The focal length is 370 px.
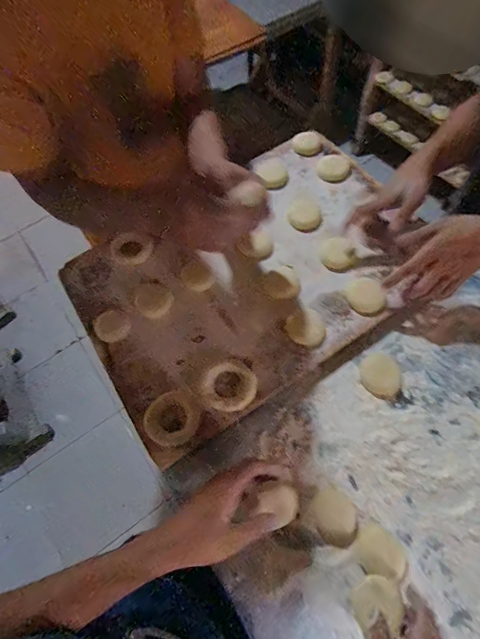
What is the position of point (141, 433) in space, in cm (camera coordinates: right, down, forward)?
(-14.3, 16.7, 53.5)

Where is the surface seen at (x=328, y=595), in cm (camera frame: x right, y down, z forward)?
(11.0, 34.2, 45.5)

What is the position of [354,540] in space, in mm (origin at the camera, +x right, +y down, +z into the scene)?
(148, 287, 476)

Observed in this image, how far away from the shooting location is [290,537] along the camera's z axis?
479mm

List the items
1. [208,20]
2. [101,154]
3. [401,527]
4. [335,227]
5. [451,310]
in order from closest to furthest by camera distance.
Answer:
[101,154]
[401,527]
[451,310]
[335,227]
[208,20]

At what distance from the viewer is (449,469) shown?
1.647 feet

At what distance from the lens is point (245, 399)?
544mm

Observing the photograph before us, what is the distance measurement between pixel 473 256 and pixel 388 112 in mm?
1623

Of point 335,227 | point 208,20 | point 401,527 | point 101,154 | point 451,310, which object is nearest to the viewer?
point 101,154

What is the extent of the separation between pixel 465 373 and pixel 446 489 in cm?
17.8

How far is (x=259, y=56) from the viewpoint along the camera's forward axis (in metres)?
1.310

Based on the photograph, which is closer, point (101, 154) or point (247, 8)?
point (101, 154)

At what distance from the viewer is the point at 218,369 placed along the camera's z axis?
1.858ft

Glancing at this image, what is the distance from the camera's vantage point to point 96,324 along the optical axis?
0.619 meters

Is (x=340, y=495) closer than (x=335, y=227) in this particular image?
Yes

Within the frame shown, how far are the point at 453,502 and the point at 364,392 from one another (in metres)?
0.175

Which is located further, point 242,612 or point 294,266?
point 294,266

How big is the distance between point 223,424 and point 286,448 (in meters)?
0.099

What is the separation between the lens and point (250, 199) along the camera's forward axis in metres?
0.473

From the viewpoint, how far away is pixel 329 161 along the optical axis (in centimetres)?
74.4

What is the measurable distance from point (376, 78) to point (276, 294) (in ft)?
5.211

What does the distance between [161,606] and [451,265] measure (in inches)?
22.80

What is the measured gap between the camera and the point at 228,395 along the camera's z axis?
0.549m
